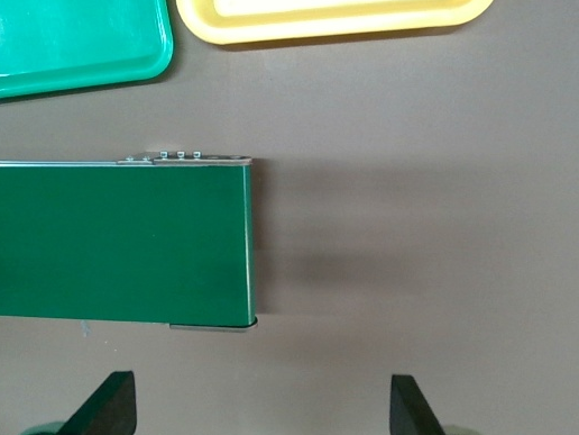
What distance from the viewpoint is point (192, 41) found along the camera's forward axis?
401mm

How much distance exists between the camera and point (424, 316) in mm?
451

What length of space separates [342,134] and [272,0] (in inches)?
5.21

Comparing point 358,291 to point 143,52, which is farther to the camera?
point 358,291

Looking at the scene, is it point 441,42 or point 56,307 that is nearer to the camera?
point 441,42

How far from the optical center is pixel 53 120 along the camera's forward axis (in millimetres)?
438

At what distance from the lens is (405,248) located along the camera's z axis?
0.434m

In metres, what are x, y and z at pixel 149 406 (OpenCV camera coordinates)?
(-0.170, 0.230, 0.524)

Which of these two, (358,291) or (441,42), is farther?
(358,291)

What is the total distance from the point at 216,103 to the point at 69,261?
0.654 ft

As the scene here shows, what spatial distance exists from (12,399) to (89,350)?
13.9 cm

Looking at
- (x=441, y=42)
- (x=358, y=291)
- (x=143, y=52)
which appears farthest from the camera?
(x=358, y=291)

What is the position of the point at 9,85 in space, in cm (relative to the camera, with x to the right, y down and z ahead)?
(-26.4, -12.4, 41.2)

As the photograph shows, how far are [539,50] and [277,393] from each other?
0.436 metres

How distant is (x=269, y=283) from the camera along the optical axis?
460mm

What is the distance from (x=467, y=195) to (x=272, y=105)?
204mm

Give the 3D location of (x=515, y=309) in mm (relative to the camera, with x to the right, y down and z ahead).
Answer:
(232, 95, 439)

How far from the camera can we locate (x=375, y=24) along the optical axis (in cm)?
35.9

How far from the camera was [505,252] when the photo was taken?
42.3 cm

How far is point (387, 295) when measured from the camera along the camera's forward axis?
44.9 centimetres

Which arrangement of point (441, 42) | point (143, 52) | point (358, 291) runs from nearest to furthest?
point (441, 42) → point (143, 52) → point (358, 291)

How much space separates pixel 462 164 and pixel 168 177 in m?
0.267

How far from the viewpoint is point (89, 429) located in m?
0.116
